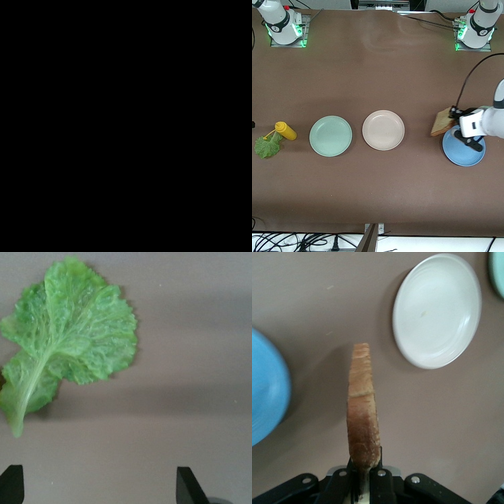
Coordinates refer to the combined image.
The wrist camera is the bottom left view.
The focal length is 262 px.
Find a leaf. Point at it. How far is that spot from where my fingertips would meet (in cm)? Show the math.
Where the fingertips would meet: pixel (102, 472), depth ≈ 16.4 cm
Leaf: pixel (71, 339), depth ≈ 23.9 cm
Ahead = object depth − fingertip depth = 23.9 − 16.4 = 7.5 cm
Right of the fingertips ≈ -3.3 cm
Down from the fingertips ≈ -9.5 cm
Distance = √(ahead² + right² + down²) = √(7.5² + (-3.3)² + (-9.5)²) = 12.5 cm
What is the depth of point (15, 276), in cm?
23.8
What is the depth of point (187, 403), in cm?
28.1
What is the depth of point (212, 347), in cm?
25.6
